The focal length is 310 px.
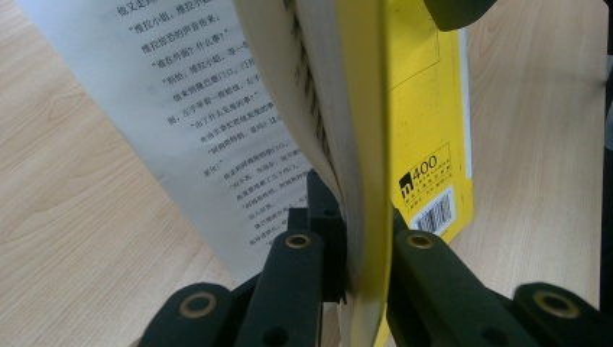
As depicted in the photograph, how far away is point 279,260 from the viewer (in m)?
0.067

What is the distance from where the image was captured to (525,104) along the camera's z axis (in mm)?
312

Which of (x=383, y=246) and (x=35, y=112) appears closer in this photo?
(x=383, y=246)

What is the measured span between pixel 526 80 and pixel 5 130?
467mm

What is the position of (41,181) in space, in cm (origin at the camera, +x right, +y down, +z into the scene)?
(-18.0, 0.5, 21.0)

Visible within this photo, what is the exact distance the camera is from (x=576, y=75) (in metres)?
0.344

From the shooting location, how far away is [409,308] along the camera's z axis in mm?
69

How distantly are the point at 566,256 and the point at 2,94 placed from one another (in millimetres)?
448

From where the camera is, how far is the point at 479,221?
0.797 ft

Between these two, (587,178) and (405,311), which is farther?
(587,178)

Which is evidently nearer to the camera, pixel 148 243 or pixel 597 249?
pixel 148 243

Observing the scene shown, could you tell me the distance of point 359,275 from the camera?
0.256ft

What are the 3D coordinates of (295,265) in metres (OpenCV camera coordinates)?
(-0.002, 0.019, 0.065)

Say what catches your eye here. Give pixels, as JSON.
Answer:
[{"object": "printed white page", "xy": [195, 122]}]

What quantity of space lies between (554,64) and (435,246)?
0.399 m

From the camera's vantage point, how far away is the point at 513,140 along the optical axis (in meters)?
0.287

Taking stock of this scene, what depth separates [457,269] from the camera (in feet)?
0.205

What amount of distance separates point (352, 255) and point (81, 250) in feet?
0.629
